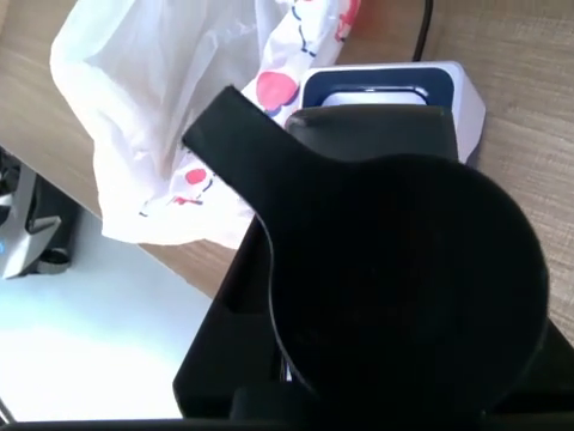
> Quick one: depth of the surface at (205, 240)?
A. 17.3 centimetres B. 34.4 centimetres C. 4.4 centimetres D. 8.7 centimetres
B
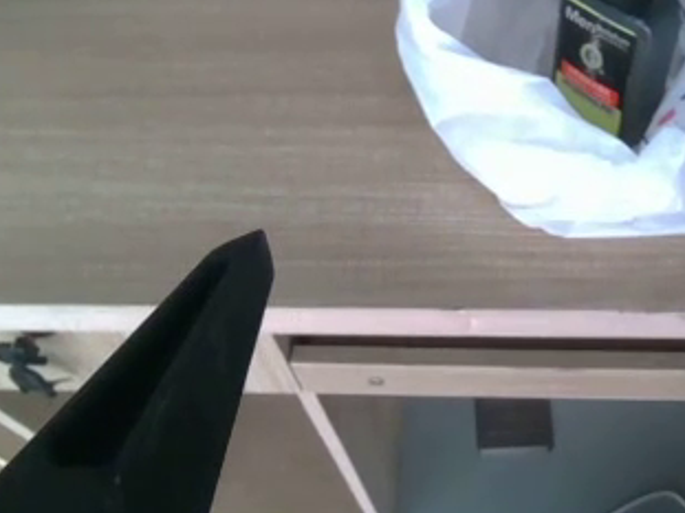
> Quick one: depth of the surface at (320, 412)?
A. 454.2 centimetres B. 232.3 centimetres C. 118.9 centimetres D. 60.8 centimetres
D
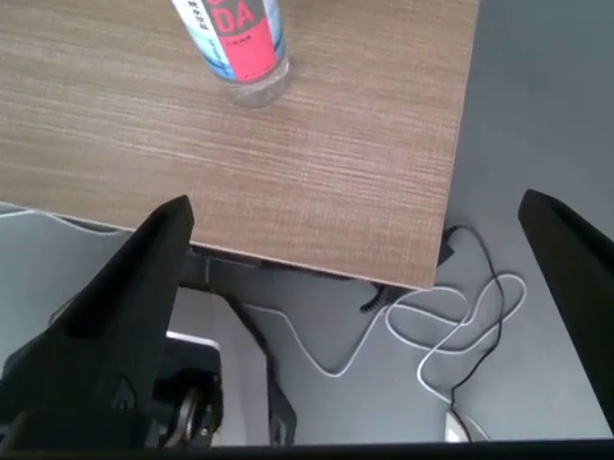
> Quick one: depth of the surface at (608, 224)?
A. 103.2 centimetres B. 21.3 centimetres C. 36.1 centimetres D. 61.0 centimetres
A
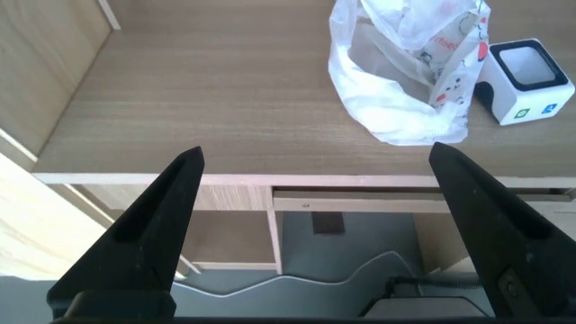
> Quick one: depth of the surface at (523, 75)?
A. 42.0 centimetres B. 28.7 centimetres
A
